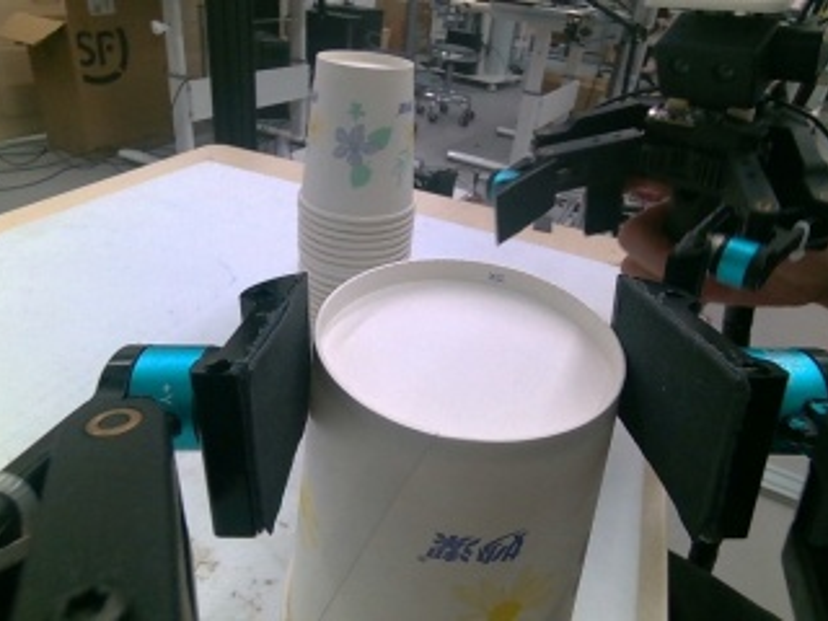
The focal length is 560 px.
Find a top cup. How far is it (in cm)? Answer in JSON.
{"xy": [360, 153], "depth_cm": 30.1}
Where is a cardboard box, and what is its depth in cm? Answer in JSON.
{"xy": [97, 47], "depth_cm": 216.1}
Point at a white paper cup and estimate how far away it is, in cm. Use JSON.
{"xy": [469, 373], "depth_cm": 8.2}
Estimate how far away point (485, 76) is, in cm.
447.5
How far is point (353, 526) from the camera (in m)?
0.082
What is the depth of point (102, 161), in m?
2.297
